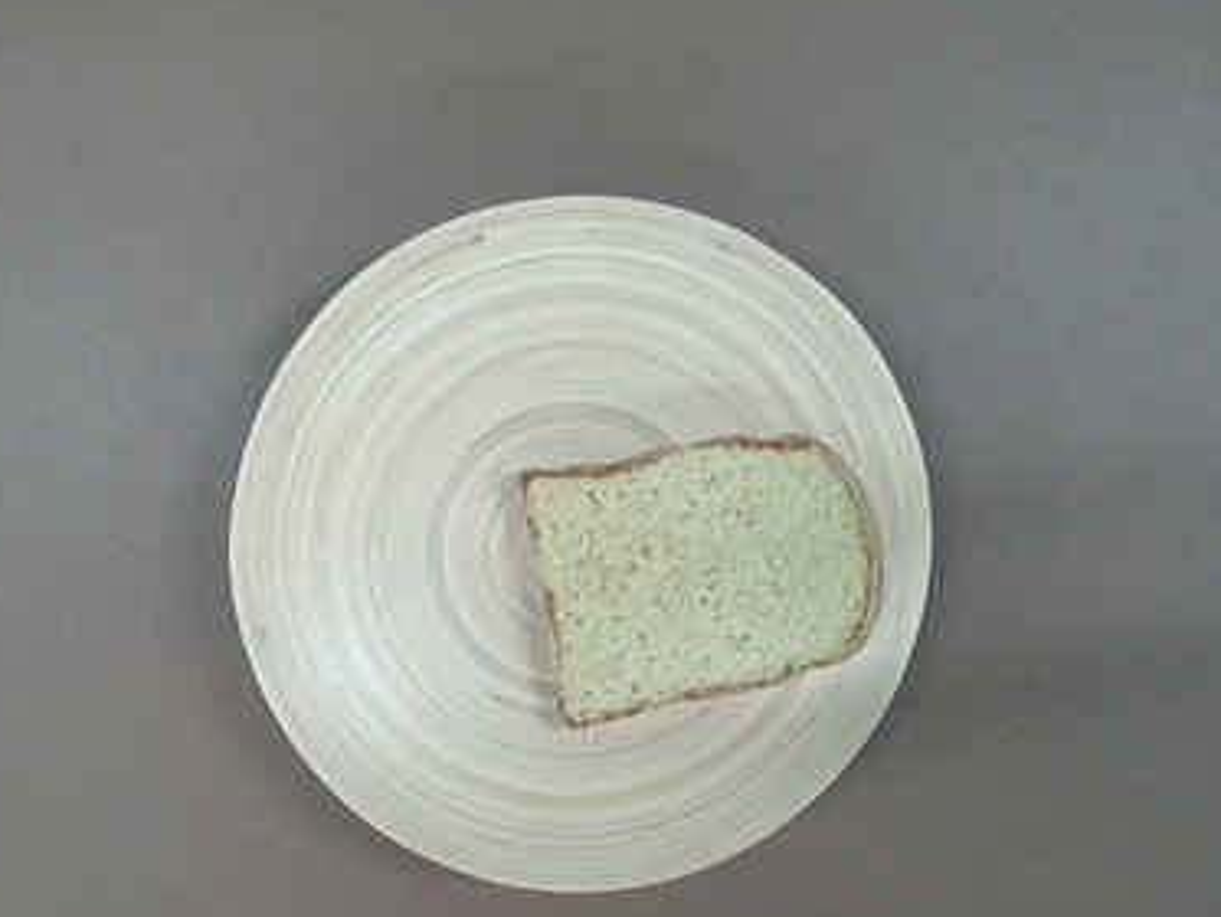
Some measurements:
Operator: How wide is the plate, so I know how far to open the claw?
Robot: 30 cm.
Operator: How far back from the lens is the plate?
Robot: 55 cm.
